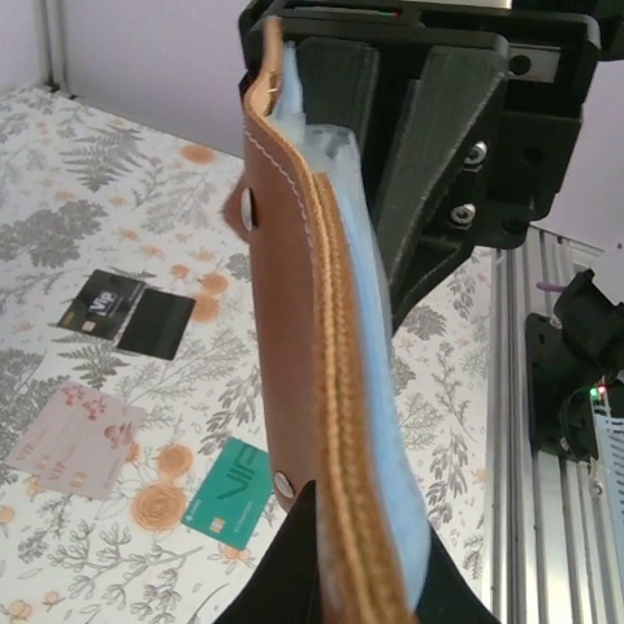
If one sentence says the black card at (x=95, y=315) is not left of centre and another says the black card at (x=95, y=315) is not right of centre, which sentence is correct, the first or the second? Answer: the second
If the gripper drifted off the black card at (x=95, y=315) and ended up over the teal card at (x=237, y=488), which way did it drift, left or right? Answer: right
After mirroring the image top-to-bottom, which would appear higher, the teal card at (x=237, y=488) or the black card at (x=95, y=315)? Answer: the teal card
